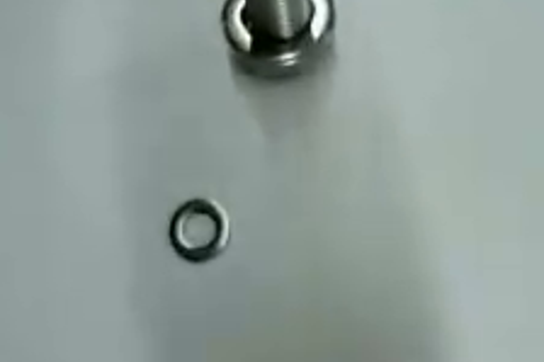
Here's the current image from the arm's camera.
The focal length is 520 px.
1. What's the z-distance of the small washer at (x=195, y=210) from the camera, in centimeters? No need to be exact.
15
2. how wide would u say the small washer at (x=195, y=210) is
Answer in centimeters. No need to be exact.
2
